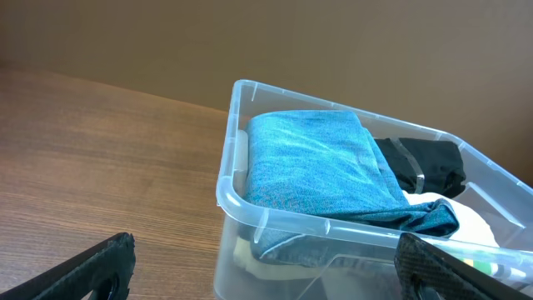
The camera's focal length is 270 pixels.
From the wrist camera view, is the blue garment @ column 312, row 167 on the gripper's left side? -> no
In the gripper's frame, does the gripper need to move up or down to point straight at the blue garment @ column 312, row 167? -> It's down in the gripper's frame.
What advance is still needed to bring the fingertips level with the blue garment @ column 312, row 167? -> The blue garment @ column 312, row 167 is 16.3cm ahead.
